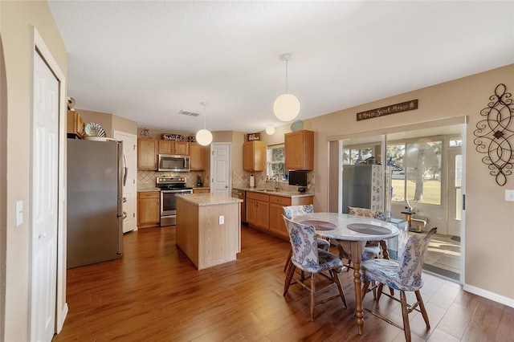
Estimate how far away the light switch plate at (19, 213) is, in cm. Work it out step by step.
Edge pixels: (19, 200), (19, 225)
Actual span ≈ 12.8 cm
Span in the image = 225 − 200 = 25 px
Focal length ≈ 210 px
Depth = focal length × actual span ÷ span in the image = 210 × 12.8 ÷ 25 = 107.5 cm
